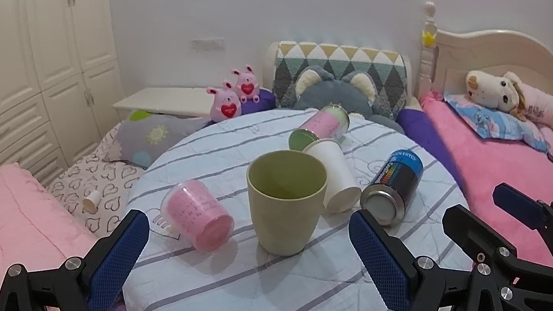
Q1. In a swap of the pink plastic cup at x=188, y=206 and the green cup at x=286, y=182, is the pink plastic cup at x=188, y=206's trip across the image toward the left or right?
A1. right

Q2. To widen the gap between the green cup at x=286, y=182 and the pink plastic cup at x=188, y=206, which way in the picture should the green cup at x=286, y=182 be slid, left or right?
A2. right

